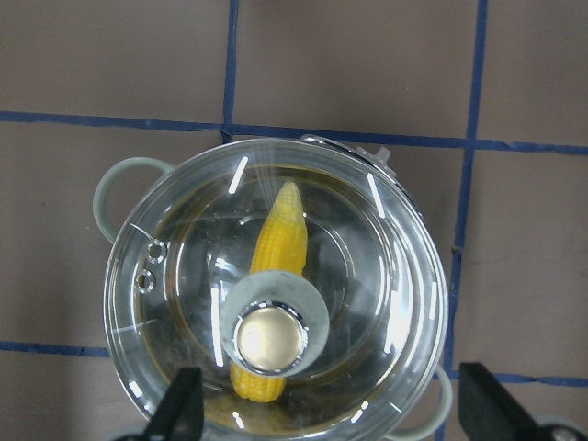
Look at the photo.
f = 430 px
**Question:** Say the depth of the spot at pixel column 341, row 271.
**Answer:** I'd estimate 39.7 cm.

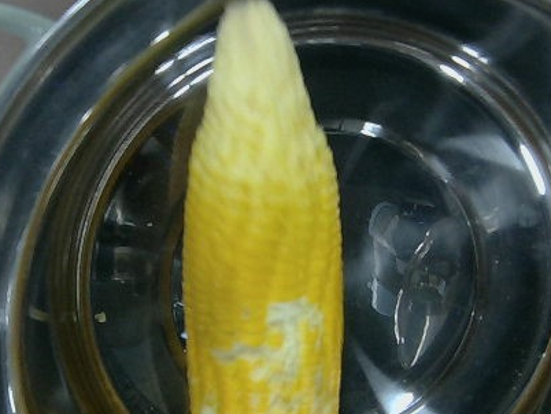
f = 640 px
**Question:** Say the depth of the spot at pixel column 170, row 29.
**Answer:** I'd estimate 15.5 cm.

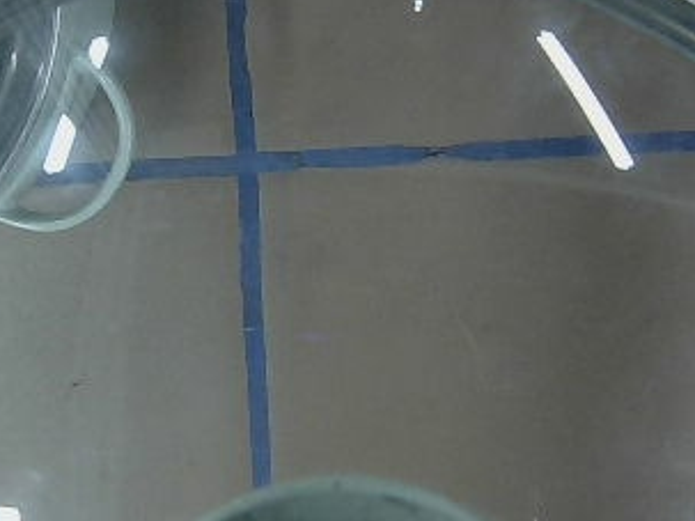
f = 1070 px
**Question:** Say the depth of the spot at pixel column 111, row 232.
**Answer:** I'd estimate 51.8 cm.

